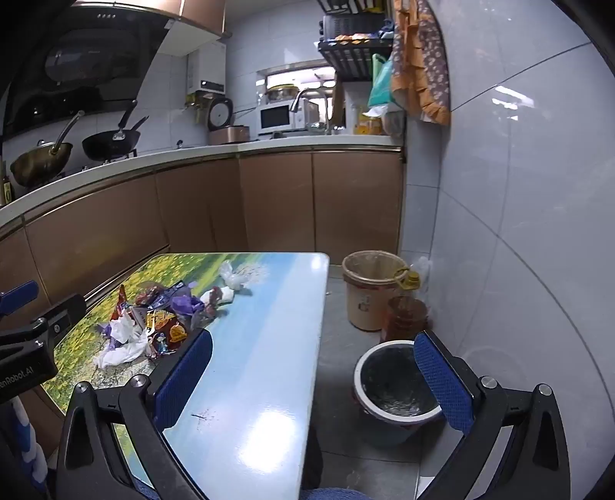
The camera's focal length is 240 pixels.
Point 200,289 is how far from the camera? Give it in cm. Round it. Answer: about 50 cm
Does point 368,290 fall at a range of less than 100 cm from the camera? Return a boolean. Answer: true
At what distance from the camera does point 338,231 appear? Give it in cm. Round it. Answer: about 126 cm
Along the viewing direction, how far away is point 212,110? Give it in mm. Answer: about 1412 mm
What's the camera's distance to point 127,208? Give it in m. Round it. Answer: about 0.64 m
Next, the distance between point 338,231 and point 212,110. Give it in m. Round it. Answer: about 1.34 m
